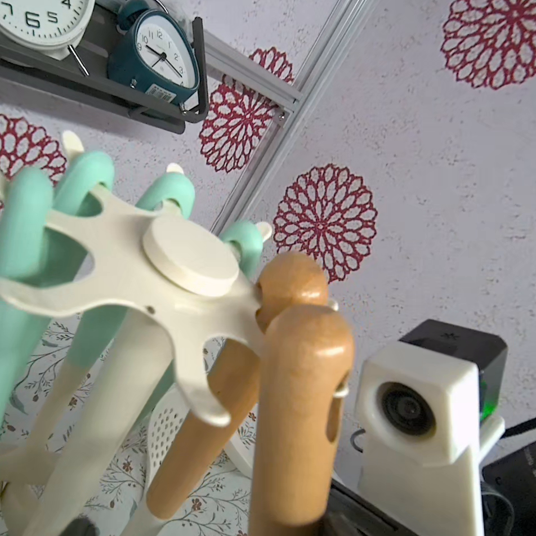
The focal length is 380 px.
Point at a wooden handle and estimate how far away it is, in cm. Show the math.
Position in the image: (282, 481)
Edges: (253, 481), (328, 491)
Span in the image = sqrt((328 - 253)^2 + (491 - 481)^2) = 76 px
Actual span: about 1.7 cm
Distance = focal length * actual span / span in the image = 380 * 1.7 / 76 = 8.5 cm
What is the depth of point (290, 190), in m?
0.76
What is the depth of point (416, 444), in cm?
12.5
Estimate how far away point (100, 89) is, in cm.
35.7
